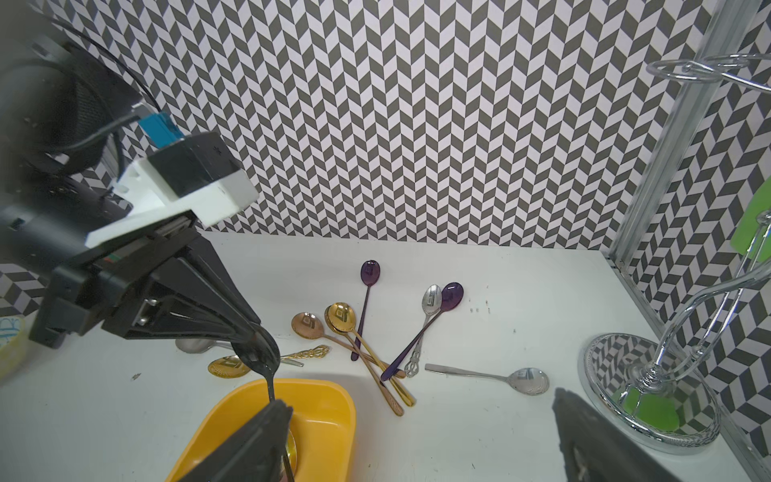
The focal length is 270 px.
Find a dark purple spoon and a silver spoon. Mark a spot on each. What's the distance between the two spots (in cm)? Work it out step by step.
Dark purple spoon: pixel (453, 290), depth ≈ 49.6 cm
Silver spoon: pixel (528, 380), depth ≈ 37.5 cm
Difference across the image ≈ 12.7 cm
Depth difference = 49.6 - 37.5 = 12.1 cm
Total distance = √(difference across the image² + depth difference²) = √(12.7² + 12.1²) = 17.5 cm
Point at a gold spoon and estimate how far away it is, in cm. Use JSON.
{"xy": [306, 323], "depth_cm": 44.2}
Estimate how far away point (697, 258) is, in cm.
42.6
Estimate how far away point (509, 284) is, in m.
0.535
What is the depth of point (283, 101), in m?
0.530
